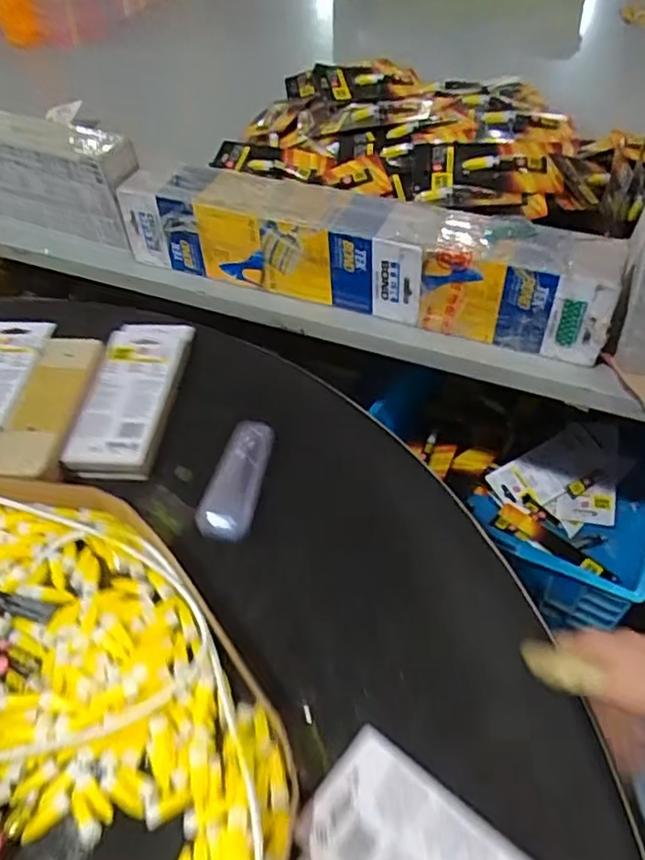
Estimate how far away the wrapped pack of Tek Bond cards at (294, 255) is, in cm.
68.1
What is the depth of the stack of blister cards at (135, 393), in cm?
59.9
